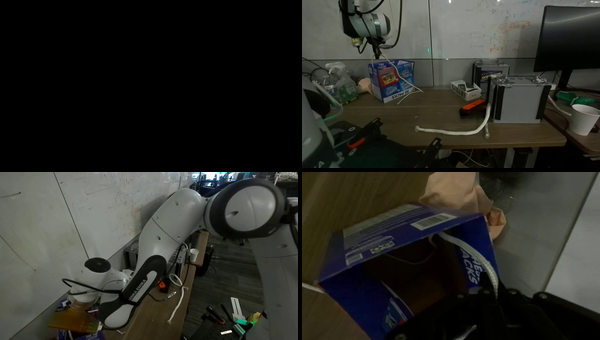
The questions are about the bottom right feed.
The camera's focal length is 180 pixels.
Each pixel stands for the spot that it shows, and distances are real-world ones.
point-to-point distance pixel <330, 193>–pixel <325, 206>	22 mm
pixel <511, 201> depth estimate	457 mm
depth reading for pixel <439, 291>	460 mm
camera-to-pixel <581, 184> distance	359 mm
